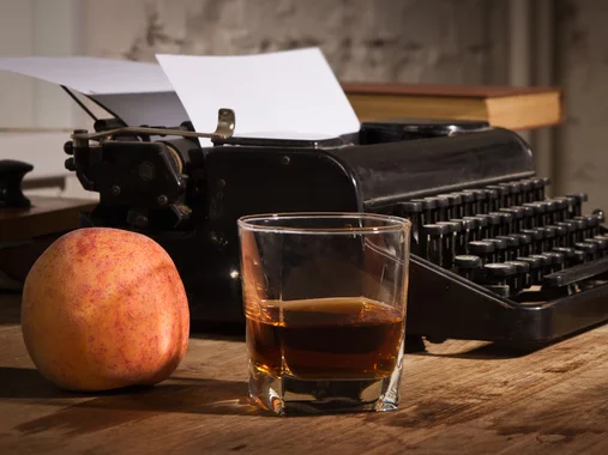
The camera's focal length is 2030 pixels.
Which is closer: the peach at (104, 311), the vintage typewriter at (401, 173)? The peach.
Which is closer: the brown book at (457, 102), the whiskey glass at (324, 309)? The whiskey glass.
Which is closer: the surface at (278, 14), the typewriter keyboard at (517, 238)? The typewriter keyboard at (517, 238).
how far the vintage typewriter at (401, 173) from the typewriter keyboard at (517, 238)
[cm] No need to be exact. Roughly 8cm.
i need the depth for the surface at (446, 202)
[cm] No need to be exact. Roughly 116cm.
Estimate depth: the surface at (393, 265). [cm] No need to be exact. Roughly 97cm.
